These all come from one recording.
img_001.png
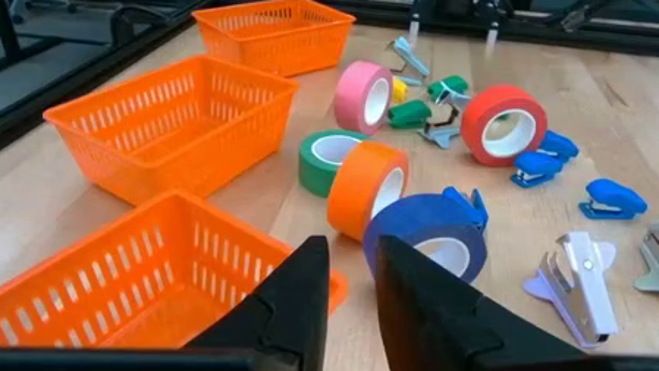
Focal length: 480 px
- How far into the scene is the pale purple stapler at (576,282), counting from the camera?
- Estimated at 25.4 centimeters.
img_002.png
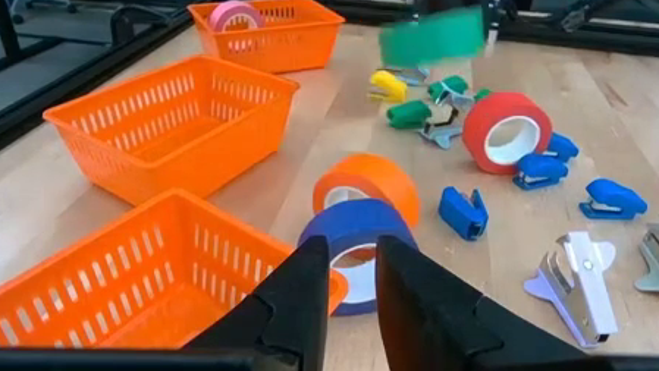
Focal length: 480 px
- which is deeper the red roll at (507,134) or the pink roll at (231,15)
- The more distant is the pink roll.
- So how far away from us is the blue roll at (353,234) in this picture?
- The depth is 22.7 centimeters.
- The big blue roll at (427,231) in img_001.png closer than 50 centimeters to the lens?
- Yes.
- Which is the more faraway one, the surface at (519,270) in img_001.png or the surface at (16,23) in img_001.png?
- The surface at (16,23) in img_001.png, I'd say.
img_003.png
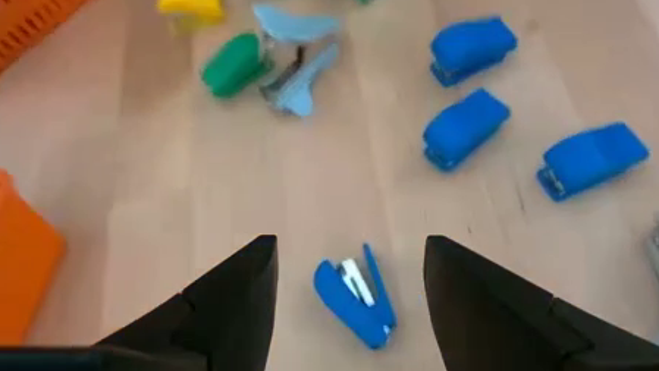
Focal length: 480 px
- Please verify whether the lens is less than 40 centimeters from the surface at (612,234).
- Yes.
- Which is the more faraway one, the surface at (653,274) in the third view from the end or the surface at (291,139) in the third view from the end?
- The surface at (291,139) in the third view from the end.
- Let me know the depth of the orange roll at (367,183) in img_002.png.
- Looks like 26.5 centimeters.
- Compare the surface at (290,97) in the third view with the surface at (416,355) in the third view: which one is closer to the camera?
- Going with the surface at (416,355) in the third view.
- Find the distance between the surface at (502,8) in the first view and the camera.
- About 68.6 centimeters.
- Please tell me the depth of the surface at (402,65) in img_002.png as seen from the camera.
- About 27.7 centimeters from the camera.
